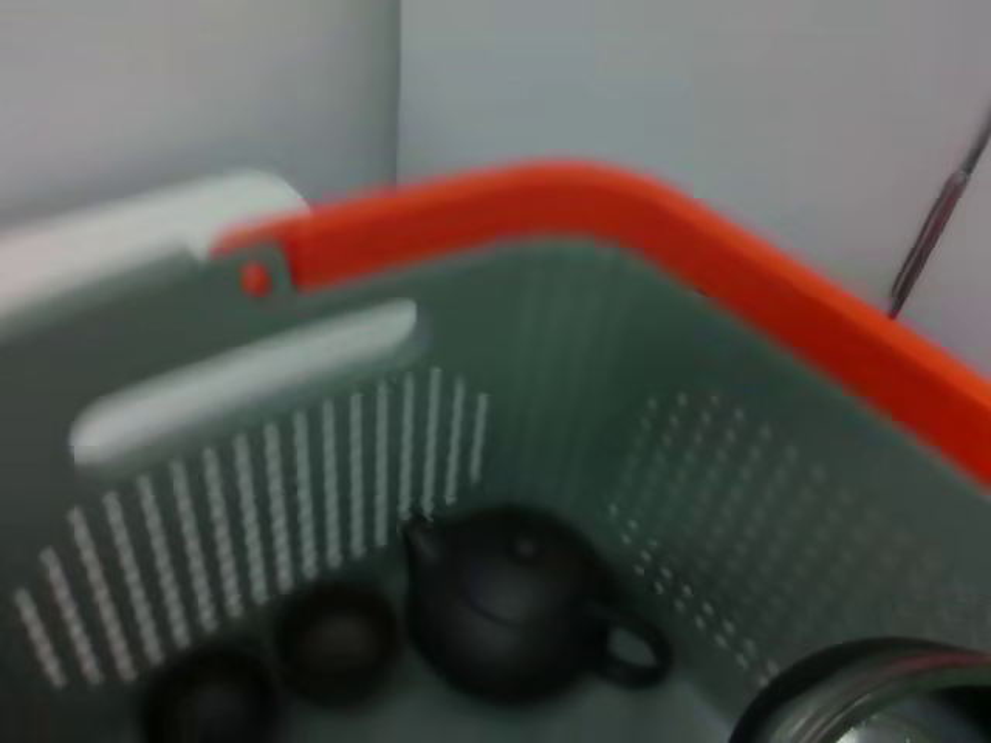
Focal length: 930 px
Determine the physical width of the black teapot. (in millimeters) Roughly is fine. Answer: Approximately 81mm.
